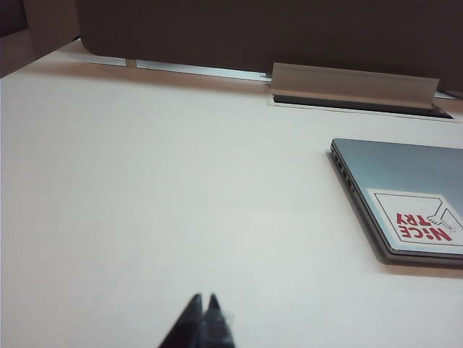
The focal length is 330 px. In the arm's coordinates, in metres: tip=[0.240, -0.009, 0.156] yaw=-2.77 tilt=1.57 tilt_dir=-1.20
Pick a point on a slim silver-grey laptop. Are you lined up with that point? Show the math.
Slim silver-grey laptop: at (406, 188)
Spot straight below the gripper: below the image
Gap right in the image ~ 0.217 m
Gap up in the image ~ 0.272 m
Image right, in the arm's axes = (cos(yaw), sin(yaw)) = (cos(-2.77), sin(-2.77)) = (-0.932, -0.363)
Image up, in the arm's axes = (-sin(yaw), cos(yaw)) = (0.363, -0.932)
Move = gap right * image right + gap up * image up = 0.217 * (-0.932, -0.363) + 0.272 * (0.363, -0.932) = (-0.104, -0.332) m
Goal = tip + move = (0.240, -0.009) + (-0.104, -0.332) = (0.136, -0.341) m
Distance to move = sqrt((-0.104)**2 + (-0.332)**2) = 0.348 m
Lined up (within 0.02 m)? 0.348 >= 0.02, so no
